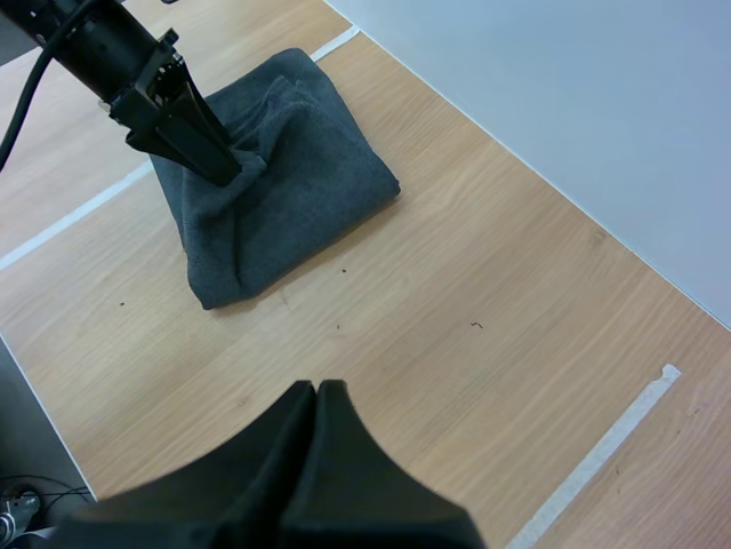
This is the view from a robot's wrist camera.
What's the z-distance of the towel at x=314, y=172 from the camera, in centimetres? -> Approximately 39.7 centimeters
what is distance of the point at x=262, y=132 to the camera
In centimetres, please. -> Approximately 39.5 centimeters
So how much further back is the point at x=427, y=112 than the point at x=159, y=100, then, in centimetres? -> Approximately 13.3 centimeters
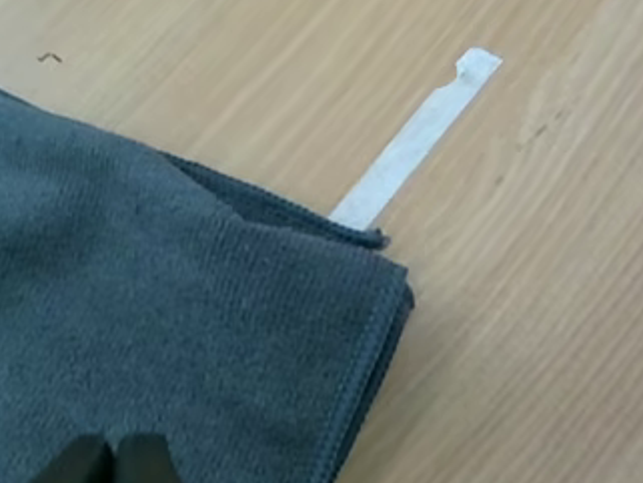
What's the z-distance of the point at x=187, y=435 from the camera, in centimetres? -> Approximately 22.5 centimeters
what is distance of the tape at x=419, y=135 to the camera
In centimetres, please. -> Approximately 26.5 centimeters
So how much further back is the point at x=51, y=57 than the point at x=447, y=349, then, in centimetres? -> Approximately 4.3 centimeters
